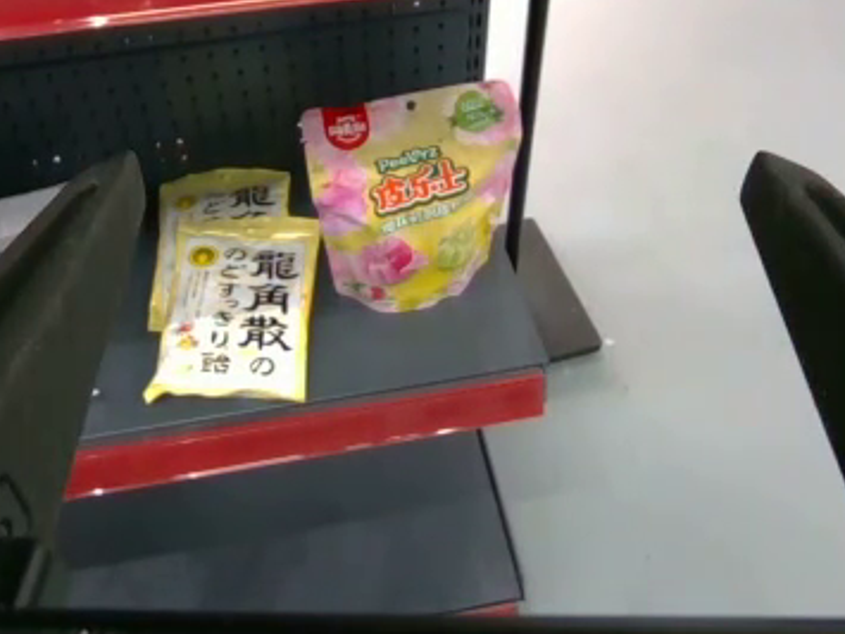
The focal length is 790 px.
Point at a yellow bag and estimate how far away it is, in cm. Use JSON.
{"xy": [234, 277], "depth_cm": 72.7}
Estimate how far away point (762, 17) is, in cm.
209.2
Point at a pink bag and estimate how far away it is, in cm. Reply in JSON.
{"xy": [412, 189], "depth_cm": 65.5}
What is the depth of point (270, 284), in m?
0.727
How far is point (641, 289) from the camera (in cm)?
149.6
